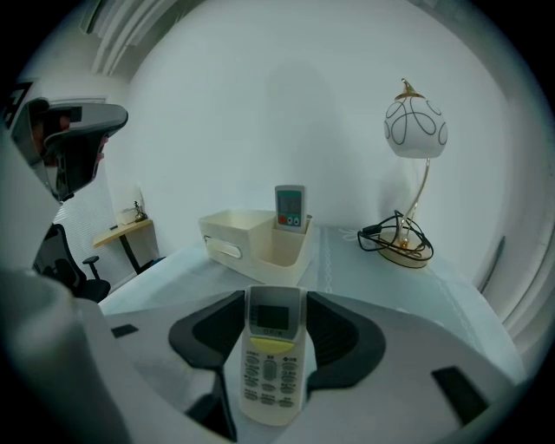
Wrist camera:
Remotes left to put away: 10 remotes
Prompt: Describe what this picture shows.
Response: A gripper holds a white remote control in front of a table with a cream box holding another remote and a lamp with a patterned white shade, while a desk and a black office chair stand in the background.

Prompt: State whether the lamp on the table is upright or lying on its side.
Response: Upright

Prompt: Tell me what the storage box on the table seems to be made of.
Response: The storage box seems to be made of plastic.

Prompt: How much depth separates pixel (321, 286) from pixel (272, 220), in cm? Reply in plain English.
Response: My estimate is 4.0 cm.

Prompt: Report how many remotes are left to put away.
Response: There are 10 remotes left to put away.

